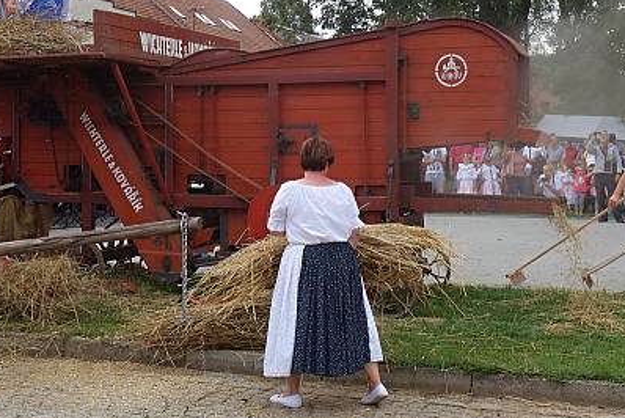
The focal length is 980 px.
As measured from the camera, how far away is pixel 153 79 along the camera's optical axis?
987 centimetres

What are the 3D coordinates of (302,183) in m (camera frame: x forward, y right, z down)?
(6.04, -0.06, -0.16)

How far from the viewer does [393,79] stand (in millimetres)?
8789

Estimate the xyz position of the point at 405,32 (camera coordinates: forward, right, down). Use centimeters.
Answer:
(878, 85, -160)

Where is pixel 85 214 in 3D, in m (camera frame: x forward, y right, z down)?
(10.26, -2.36, 0.05)

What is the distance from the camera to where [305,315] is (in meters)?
5.96

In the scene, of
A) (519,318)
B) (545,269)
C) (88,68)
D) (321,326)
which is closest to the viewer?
(321,326)

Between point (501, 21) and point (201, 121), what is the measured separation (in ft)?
71.6

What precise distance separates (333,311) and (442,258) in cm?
262

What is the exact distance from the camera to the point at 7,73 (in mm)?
10194

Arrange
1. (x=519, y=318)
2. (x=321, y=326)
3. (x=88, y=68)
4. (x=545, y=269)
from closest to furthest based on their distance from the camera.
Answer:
(x=321, y=326) < (x=519, y=318) < (x=88, y=68) < (x=545, y=269)

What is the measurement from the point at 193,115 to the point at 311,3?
2138cm

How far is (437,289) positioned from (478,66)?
2101 millimetres

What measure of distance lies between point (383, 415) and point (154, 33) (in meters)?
5.41

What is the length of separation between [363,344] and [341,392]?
607mm

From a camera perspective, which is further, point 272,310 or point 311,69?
point 311,69

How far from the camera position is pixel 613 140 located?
2641 cm

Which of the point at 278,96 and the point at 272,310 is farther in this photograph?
the point at 278,96

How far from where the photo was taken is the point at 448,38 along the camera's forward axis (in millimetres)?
8627

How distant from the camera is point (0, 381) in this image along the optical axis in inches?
266

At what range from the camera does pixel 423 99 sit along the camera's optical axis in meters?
8.77

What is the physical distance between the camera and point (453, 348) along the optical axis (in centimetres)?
701

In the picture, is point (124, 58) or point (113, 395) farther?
point (124, 58)
